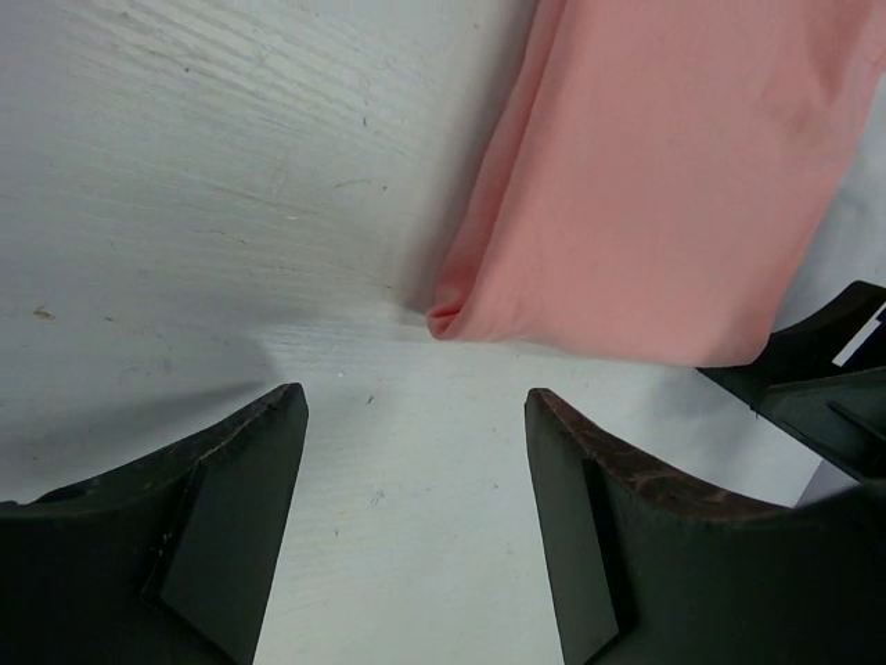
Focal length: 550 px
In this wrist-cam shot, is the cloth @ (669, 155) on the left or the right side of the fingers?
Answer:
right
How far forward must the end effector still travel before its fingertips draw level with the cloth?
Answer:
3.8 in
